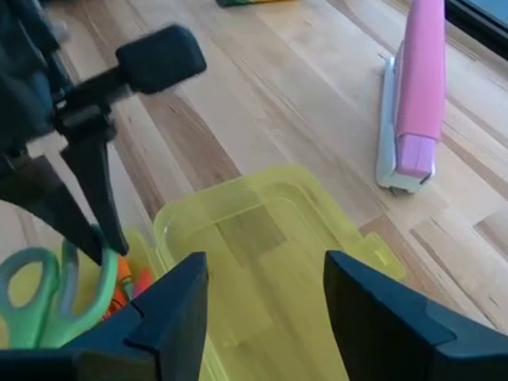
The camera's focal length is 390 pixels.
gripper advance needed to reach the lid at (x=266, y=221):
0.203m
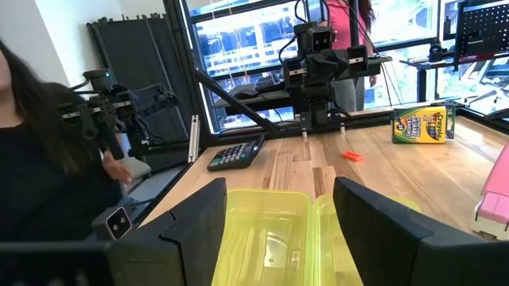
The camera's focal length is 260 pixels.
gripper advance needed to reach the pink stapler at (x=490, y=222):
0.148m
